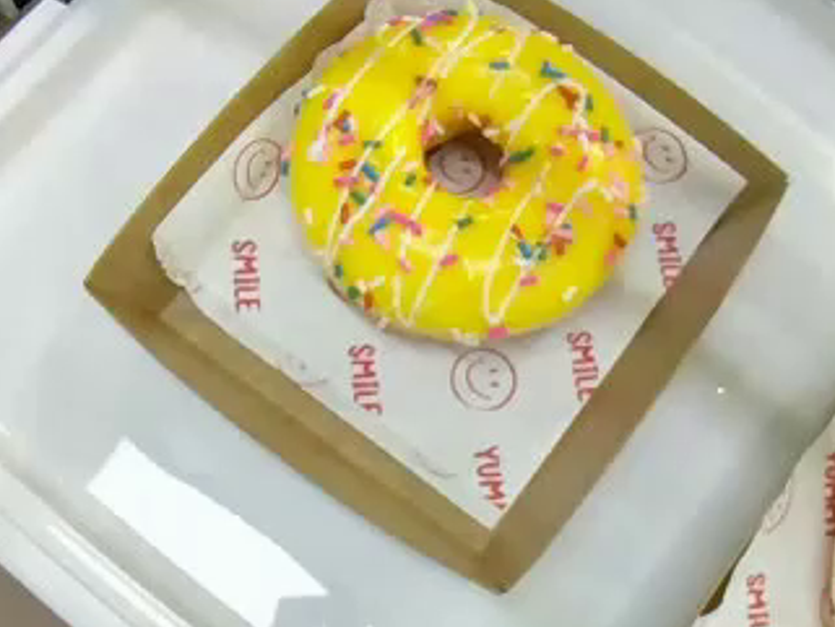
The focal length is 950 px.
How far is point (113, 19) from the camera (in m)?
0.249
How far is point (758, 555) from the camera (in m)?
0.242
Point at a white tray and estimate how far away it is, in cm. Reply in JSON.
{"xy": [183, 550], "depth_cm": 23.8}
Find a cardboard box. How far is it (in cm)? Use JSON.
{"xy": [126, 282], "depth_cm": 23.2}
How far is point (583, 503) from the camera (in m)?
0.251
